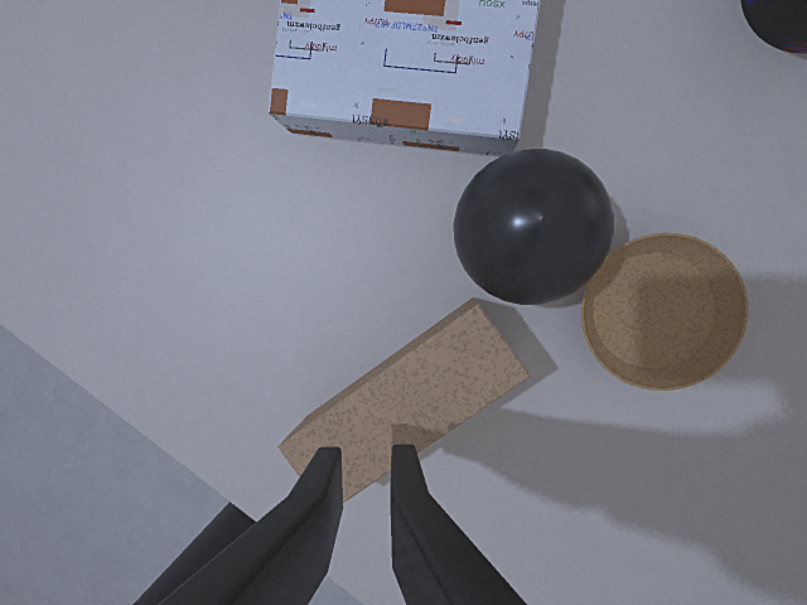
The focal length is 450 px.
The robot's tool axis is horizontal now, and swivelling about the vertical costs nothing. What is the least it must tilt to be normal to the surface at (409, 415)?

90 deg

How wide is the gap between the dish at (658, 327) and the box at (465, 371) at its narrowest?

1.1 in

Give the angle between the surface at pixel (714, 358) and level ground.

56 deg

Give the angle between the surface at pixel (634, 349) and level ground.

0 deg

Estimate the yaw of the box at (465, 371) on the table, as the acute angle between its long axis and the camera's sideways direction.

36 deg

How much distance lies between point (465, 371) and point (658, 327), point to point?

3.5 in

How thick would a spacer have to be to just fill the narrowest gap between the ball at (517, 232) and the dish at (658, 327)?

0.3 in

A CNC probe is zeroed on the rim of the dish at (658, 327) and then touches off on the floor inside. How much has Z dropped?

0.4 in

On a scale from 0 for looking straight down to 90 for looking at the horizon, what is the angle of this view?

7 deg

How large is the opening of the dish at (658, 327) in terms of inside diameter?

2.4 in

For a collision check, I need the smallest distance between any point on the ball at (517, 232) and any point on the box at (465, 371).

0.2 in

